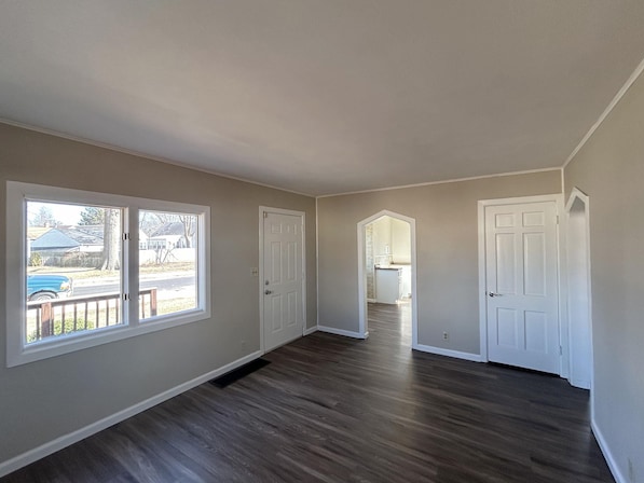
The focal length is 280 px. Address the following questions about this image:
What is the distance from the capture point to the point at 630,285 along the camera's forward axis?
1670mm

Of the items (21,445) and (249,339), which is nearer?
(21,445)

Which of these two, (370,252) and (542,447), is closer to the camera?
(542,447)

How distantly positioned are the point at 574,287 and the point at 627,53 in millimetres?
2709

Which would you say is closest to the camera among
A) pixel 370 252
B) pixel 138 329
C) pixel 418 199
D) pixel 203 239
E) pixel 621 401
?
pixel 621 401

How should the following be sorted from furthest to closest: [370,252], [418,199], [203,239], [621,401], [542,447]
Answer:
[370,252] > [418,199] > [203,239] > [542,447] > [621,401]

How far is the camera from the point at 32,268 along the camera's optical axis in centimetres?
222

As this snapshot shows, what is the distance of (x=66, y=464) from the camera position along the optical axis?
2117 mm

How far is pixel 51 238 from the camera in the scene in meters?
2.33

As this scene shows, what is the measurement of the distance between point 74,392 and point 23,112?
2206 millimetres

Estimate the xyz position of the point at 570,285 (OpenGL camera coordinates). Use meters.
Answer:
(2.82, -0.50, -3.26)

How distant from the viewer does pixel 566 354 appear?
11.0 ft

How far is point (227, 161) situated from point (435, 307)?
11.4ft

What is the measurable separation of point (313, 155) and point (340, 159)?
1.01ft

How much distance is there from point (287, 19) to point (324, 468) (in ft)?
8.92

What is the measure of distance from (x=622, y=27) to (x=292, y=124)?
1.75 m

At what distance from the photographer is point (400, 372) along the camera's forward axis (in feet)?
11.9

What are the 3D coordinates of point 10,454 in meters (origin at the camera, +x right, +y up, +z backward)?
(-2.27, -1.55, -2.04)

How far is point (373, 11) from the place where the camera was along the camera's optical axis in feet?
3.60

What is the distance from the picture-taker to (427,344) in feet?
14.1

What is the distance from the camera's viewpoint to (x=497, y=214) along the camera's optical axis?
3814mm

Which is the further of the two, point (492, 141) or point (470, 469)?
point (492, 141)

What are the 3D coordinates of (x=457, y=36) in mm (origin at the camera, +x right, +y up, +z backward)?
(586, 889, -1232)
